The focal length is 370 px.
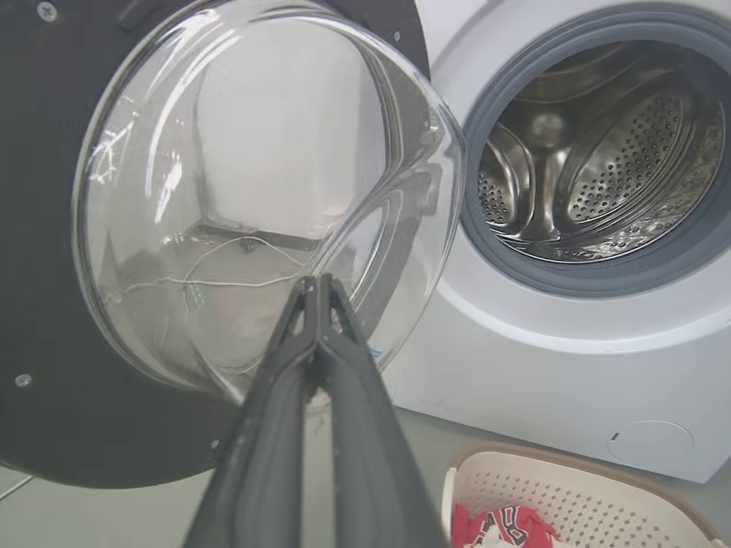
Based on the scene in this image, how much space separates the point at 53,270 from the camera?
6.28 inches

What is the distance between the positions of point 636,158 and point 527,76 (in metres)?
0.501

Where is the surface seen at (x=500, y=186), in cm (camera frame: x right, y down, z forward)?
(29.7, -19.4, 86.1)

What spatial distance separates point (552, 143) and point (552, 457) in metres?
0.606

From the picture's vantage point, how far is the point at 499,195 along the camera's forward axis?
870mm

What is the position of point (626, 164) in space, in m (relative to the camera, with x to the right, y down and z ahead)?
(0.526, -0.224, 0.794)

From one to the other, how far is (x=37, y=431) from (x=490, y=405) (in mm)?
624

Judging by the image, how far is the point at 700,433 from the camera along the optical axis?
1.906ft

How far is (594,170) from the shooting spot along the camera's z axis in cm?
81.3

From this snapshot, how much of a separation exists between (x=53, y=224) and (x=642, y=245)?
0.638 m

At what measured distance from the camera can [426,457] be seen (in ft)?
2.133

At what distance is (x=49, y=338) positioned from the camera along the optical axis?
166mm

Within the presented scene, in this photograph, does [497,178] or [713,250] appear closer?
[713,250]

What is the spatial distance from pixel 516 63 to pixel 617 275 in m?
0.304

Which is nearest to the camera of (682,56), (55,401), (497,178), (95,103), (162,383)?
(95,103)

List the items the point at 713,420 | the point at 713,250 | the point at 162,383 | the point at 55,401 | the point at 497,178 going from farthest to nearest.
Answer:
1. the point at 497,178
2. the point at 713,420
3. the point at 713,250
4. the point at 162,383
5. the point at 55,401

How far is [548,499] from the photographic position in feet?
1.744

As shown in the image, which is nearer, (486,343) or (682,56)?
(682,56)

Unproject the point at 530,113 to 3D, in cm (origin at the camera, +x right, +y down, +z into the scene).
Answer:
(33.3, -32.7, 78.4)

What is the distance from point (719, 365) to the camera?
52.2 centimetres

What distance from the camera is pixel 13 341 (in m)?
0.155

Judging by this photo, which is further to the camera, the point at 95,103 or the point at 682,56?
the point at 682,56
